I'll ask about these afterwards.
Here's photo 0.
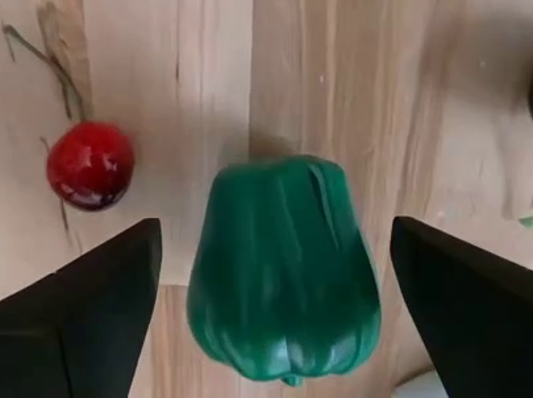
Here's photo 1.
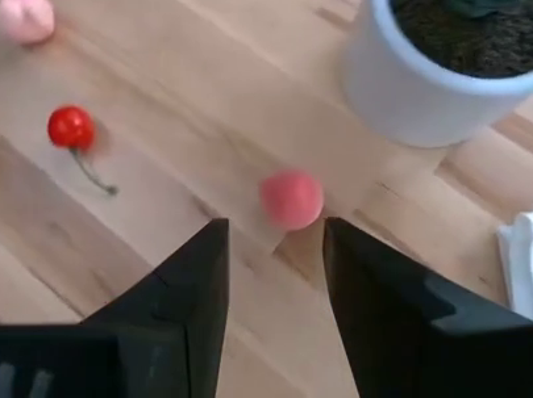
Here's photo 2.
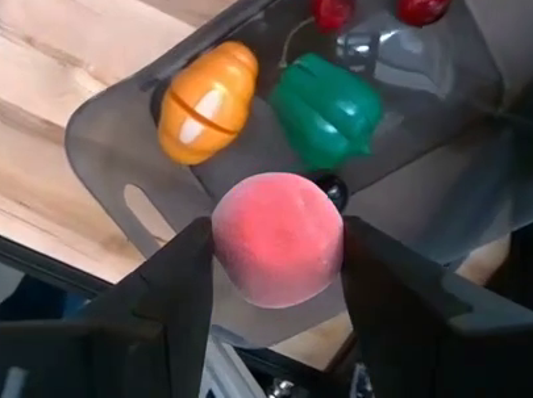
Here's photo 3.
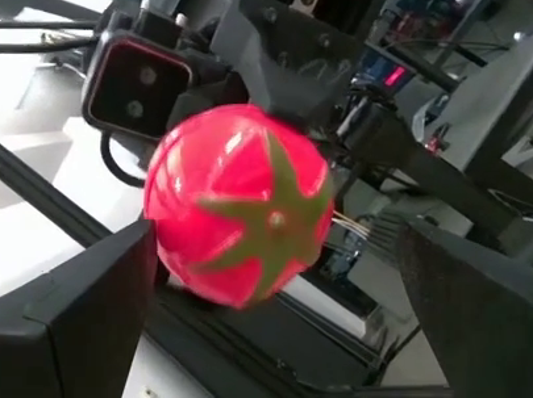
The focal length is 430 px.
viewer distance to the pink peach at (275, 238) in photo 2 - 9.4 centimetres.
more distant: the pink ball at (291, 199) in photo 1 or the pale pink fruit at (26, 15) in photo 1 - The pale pink fruit.
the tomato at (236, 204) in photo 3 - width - 4.9 centimetres.
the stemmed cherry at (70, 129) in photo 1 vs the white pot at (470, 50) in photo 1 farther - The stemmed cherry.
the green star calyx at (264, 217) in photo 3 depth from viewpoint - 10.1 centimetres.
